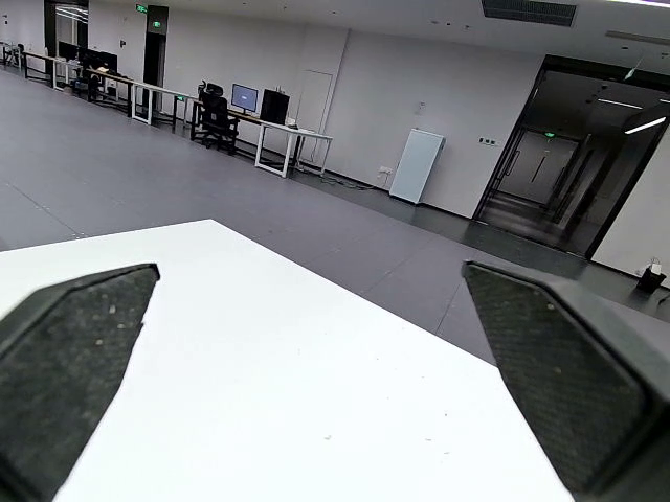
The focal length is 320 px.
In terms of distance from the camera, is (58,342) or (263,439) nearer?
(58,342)

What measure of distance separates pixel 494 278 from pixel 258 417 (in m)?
0.25

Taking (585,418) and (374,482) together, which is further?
(374,482)

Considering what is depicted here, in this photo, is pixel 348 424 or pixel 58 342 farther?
pixel 348 424

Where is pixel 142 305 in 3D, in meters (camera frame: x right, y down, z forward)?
(-0.052, 0.013, 0.091)

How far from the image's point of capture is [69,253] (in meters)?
0.40

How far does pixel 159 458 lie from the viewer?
219 millimetres

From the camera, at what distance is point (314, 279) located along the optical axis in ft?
1.72

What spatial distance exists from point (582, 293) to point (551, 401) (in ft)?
0.07

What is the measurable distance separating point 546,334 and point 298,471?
23.4 cm

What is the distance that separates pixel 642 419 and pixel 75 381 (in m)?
0.10

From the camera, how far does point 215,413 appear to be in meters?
0.26

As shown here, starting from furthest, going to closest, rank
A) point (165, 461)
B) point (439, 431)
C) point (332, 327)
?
point (332, 327) → point (439, 431) → point (165, 461)

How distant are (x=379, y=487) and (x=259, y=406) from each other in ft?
0.38

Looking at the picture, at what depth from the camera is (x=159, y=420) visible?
0.797 ft

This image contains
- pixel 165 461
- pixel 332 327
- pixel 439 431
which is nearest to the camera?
pixel 165 461

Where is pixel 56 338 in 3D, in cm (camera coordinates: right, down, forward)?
(-5.2, 1.5, 6.1)

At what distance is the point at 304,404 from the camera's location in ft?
0.96

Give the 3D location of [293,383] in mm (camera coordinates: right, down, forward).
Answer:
(-33, 122, 314)

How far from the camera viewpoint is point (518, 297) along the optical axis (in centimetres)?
7.2

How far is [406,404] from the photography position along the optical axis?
1.069 feet

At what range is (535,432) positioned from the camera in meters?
0.07

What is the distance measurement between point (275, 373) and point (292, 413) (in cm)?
4.8
